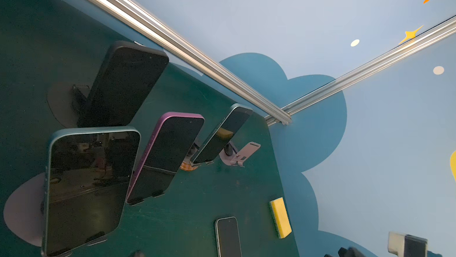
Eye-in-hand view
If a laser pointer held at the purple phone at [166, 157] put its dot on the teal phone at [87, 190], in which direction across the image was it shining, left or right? left
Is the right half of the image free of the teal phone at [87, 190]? yes
